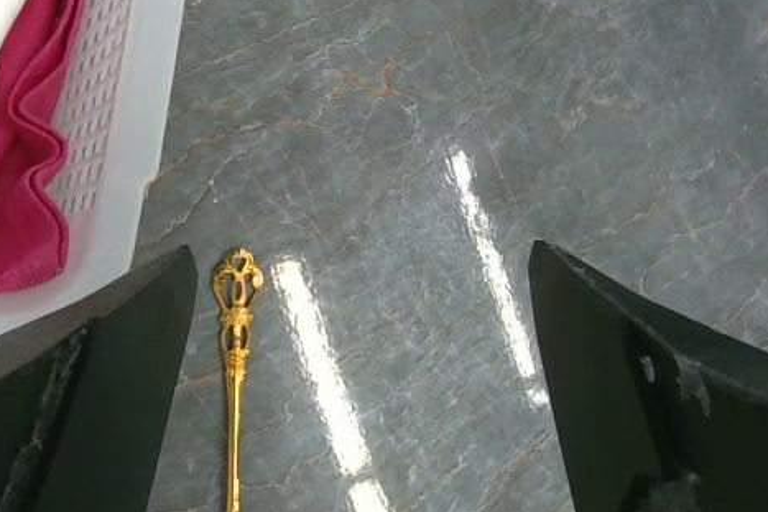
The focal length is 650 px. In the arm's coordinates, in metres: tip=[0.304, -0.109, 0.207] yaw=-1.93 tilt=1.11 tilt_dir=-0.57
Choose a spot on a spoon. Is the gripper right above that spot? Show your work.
Spoon: at (234, 407)
Where the gripper would land: (213, 282)
Gap right in the image ≈ 0.012 m
Gap up in the image ≈ -0.062 m
Image right, in the arm's axes = (cos(yaw), sin(yaw)) = (cos(-1.93), sin(-1.93)) = (-0.352, -0.936)
Image up, in the arm's axes = (-sin(yaw), cos(yaw)) = (0.936, -0.352)
Move = gap right × image right + gap up × image up = 0.012 × (-0.352, -0.936) + (-0.062) × (0.936, -0.352) = (-0.062, 0.011) m
Target = tip + move = (0.304, -0.109) + (-0.062, 0.011) = (0.242, -0.098) m
Length of the move = √((-0.062)² + 0.011²) = 0.063 m
Lined up (within 0.02 m)? 0.063 ≥ 0.02, so no
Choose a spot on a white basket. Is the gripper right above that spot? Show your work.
White basket: at (145, 28)
Where the gripper would land: (213, 282)
Gap right in the image ≈ -0.046 m
Gap up in the image ≈ 0.086 m
Image right, in the arm's axes = (cos(yaw), sin(yaw)) = (cos(-1.93), sin(-1.93)) = (-0.352, -0.936)
Image up, in the arm's axes = (-sin(yaw), cos(yaw)) = (0.936, -0.352)
Move = gap right × image right + gap up × image up = -0.046 × (-0.352, -0.936) + 0.086 × (0.936, -0.352) = (0.097, 0.013) m
Target = tip + move = (0.304, -0.109) + (0.097, 0.013) = (0.401, -0.096) m
Length of the move = √(0.097² + 0.013²) = 0.098 m
Lined up (within 0.02 m)? 0.098 ≥ 0.02, so no
